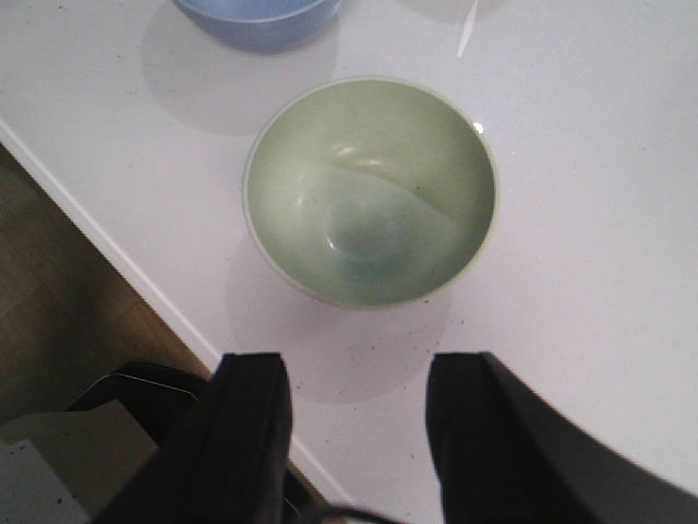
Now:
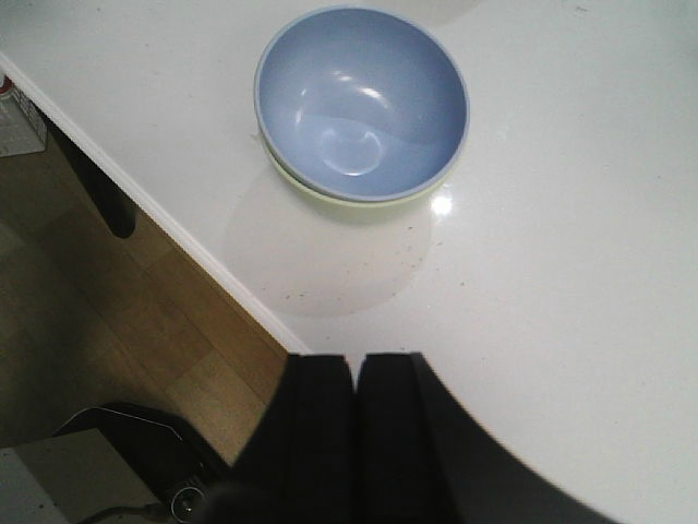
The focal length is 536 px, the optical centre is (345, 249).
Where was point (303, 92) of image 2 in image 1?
[303, 170]
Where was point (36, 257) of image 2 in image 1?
[52, 210]
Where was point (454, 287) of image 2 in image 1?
hidden
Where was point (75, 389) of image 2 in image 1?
[97, 346]
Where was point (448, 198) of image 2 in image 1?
hidden
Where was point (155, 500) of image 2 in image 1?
hidden
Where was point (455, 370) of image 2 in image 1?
hidden
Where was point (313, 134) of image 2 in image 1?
[314, 215]
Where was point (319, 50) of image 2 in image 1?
[320, 126]
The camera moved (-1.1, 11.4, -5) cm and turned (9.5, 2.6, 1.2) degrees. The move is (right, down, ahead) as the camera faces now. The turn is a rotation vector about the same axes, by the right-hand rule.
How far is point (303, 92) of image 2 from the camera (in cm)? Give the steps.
Match in image 1: (303, 170)
Lens distortion: small
Corrected for the turn = (303, 170) rotated by (-9.5, -2.6, -1.2) degrees = (278, 260)
Shift in y = 260 − 92 = 168 px
Pixels from centre = 260 − 249 = 11 px
Depth = (focal length × move down − pixels from centre × move ahead) ÷ shift = (536 × 11.4 − 11 × (-5)) ÷ 168 = (6110.4 − (-55)) ÷ 168 = 6165.4 ÷ 168 = 36.7 cm
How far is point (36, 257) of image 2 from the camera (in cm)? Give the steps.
Match in image 1: (52, 210)
Lens distortion: small
Corrected for the turn = (52, 210) rotated by (-9.5, -2.6, -1.2) degrees = (19, 306)
Shift in y = 306 − 257 = 49 px
Pixels from centre = 306 − 249 = 57 px
Depth = (focal length × move down − pixels from centre × move ahead) ÷ shift = (536 × 11.4 − 57 × (-5)) ÷ 49 = (6110.4 − (-285)) ÷ 49 = 6395.4 ÷ 49 = 130.5 cm
